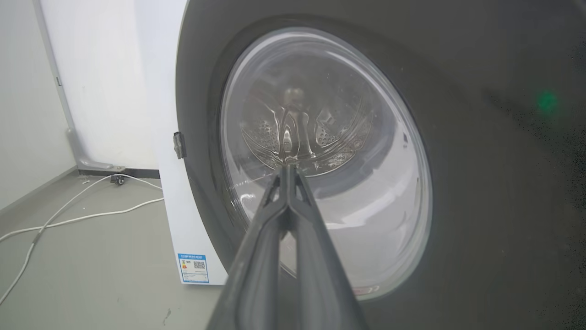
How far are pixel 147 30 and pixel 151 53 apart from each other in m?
0.035

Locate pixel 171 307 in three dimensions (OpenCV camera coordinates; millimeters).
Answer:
(-310, 387, 570)

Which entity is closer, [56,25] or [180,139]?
[180,139]

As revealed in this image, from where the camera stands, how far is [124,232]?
0.790 m

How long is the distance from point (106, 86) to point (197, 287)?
88.3 centimetres

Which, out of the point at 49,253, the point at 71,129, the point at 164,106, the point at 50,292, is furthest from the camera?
the point at 71,129

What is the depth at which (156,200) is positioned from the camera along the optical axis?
961 millimetres

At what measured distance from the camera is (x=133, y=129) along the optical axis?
3.289 ft

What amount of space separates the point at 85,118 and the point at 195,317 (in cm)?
97.9

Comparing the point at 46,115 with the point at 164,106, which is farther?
the point at 46,115

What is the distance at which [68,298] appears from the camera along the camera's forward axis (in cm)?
56.1

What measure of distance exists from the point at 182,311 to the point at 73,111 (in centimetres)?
98.9

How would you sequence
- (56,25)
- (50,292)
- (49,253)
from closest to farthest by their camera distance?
(50,292)
(49,253)
(56,25)

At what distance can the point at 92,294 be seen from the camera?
581 mm

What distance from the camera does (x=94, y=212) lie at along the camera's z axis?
0.864 meters

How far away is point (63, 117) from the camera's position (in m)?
0.940

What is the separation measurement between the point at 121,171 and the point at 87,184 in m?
0.157

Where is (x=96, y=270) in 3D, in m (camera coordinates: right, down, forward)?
(-0.580, 0.334, 0.646)

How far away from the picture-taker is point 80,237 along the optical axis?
75.1 cm

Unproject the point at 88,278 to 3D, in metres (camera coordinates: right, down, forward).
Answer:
(-0.584, 0.347, 0.619)

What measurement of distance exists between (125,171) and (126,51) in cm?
55.9

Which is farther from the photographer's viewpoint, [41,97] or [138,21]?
[41,97]

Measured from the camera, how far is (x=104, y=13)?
2.601 ft
